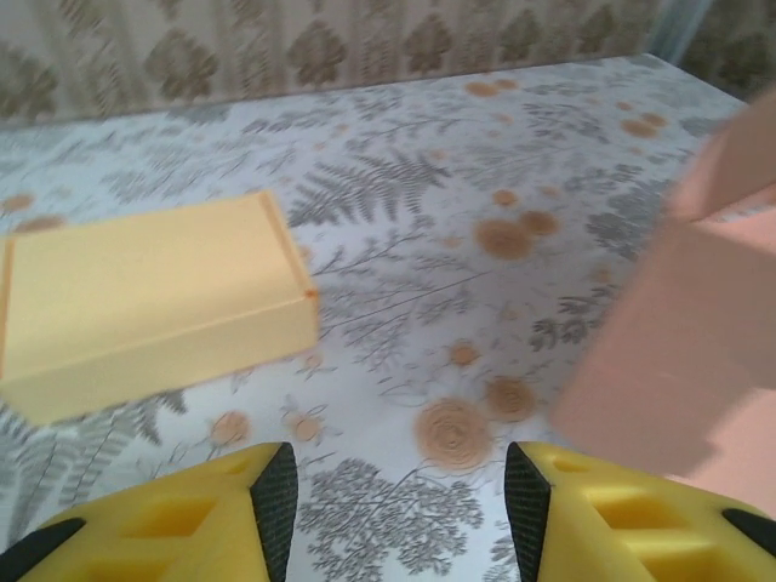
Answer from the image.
Prompt: What's the approach distance from the fingertips to the yellow box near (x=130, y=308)? No need to be exact. Don't use digits.
Response: Fourteen centimetres.

Prompt: Does the yellow box lie left or right of the jaws?
Response: Left.

